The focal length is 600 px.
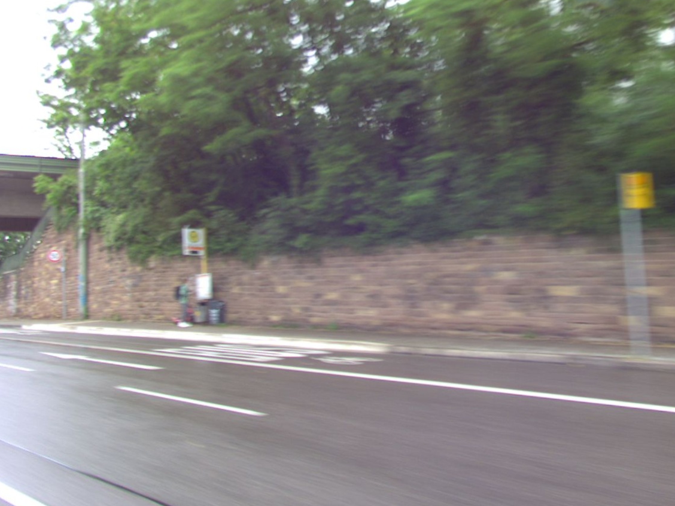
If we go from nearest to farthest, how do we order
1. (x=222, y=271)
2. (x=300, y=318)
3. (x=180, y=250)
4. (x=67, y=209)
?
1. (x=300, y=318)
2. (x=222, y=271)
3. (x=180, y=250)
4. (x=67, y=209)

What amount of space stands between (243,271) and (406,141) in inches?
300

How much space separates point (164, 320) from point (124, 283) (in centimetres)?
445

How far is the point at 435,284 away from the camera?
50.7ft

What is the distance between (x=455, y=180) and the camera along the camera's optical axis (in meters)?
18.2

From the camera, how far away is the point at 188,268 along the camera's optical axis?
23065 millimetres

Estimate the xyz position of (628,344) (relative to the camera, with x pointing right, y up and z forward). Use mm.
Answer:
(5591, -1718, 11100)

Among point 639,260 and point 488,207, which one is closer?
point 639,260

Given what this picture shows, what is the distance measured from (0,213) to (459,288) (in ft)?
123

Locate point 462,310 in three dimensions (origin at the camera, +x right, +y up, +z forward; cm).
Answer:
(318, -141, 1489)

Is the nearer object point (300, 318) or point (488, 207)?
point (488, 207)

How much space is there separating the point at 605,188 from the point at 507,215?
7.28 ft

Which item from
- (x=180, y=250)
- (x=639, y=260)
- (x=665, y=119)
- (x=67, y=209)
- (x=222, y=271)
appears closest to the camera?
(x=665, y=119)

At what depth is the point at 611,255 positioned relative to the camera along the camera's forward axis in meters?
12.6

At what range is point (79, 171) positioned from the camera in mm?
34734

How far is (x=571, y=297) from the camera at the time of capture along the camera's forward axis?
13045mm

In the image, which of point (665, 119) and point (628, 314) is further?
point (628, 314)

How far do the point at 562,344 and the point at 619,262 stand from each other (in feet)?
7.58

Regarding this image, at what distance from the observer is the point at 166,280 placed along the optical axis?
24.0 meters

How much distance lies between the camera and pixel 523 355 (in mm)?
11004

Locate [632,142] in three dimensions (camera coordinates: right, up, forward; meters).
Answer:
(7.03, 2.57, 13.86)

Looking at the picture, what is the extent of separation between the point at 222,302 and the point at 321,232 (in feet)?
16.2

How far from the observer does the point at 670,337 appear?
11636 millimetres
